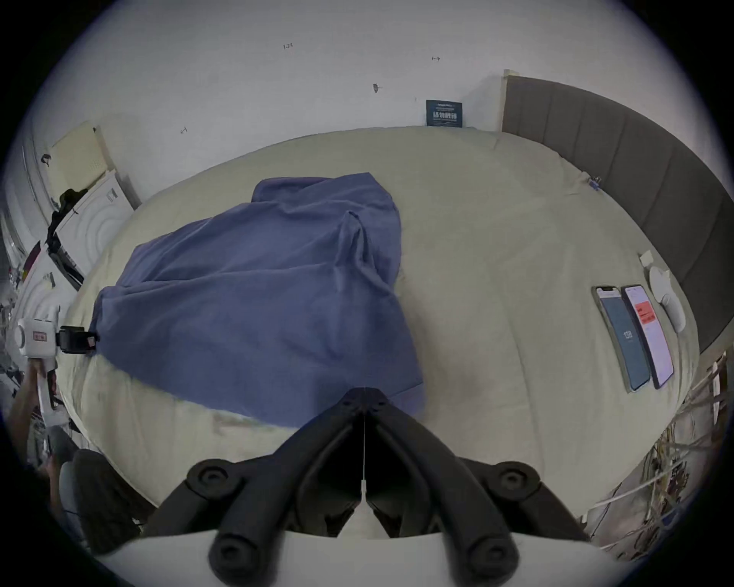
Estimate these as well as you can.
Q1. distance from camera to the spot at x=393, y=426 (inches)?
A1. Approx. 2.8in.

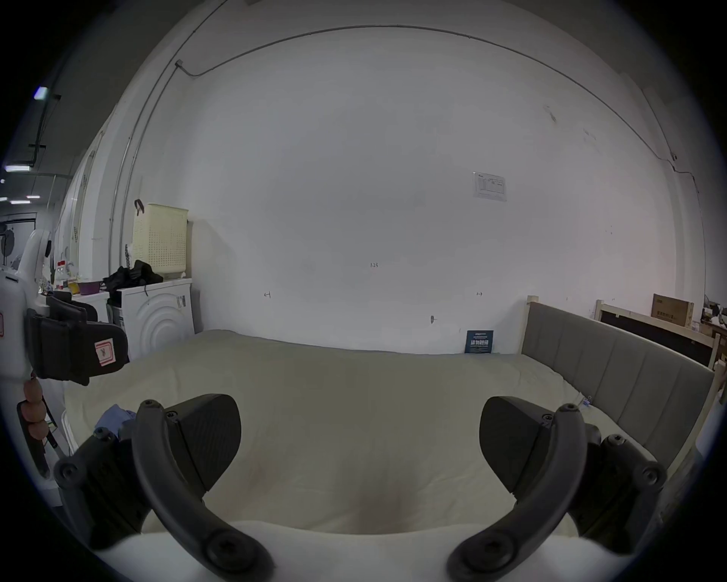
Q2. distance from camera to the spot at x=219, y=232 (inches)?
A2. Approx. 48.4in.

